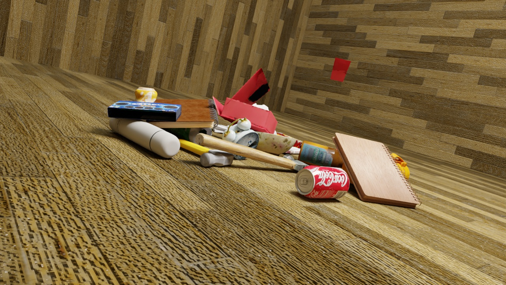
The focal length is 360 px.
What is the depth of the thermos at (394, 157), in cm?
101.1
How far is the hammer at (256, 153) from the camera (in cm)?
84.3
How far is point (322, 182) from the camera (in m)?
0.695
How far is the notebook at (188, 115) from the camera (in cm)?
94.8
